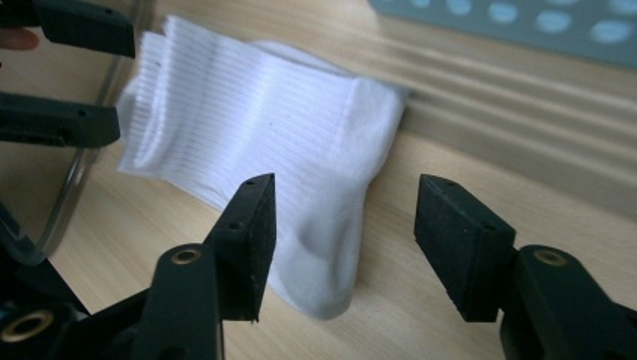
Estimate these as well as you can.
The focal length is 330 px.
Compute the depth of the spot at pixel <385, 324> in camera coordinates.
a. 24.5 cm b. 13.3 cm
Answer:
b
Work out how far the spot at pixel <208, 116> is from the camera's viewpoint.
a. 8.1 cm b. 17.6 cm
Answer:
b
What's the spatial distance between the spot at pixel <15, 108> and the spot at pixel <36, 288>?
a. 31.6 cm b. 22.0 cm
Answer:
b
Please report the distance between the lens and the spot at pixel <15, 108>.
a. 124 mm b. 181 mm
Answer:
a
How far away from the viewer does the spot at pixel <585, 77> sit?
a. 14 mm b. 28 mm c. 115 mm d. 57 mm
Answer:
c
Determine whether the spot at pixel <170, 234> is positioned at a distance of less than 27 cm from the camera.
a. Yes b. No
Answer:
a
